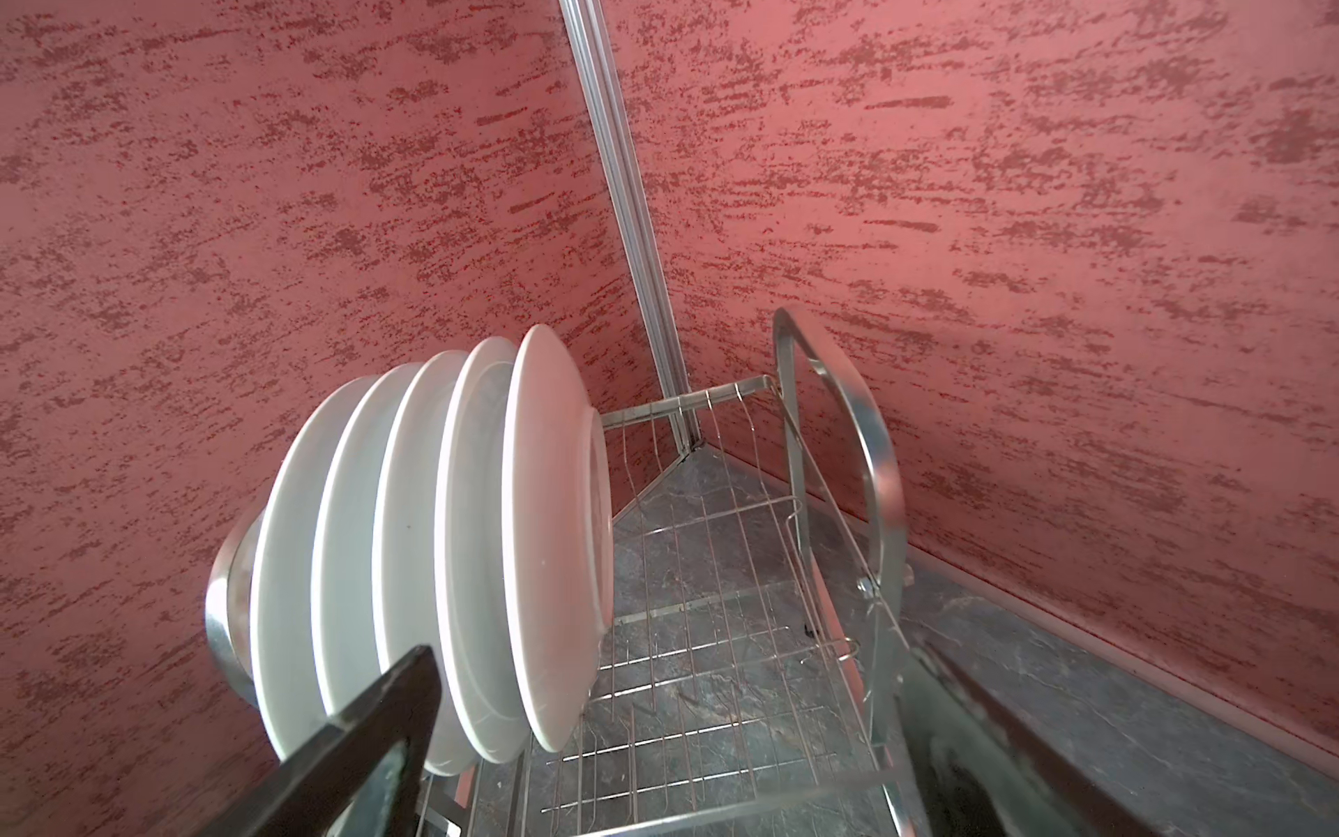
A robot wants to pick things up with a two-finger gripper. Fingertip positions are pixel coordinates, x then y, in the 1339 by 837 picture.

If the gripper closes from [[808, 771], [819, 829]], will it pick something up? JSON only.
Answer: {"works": true}

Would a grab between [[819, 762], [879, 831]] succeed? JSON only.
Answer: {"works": true}

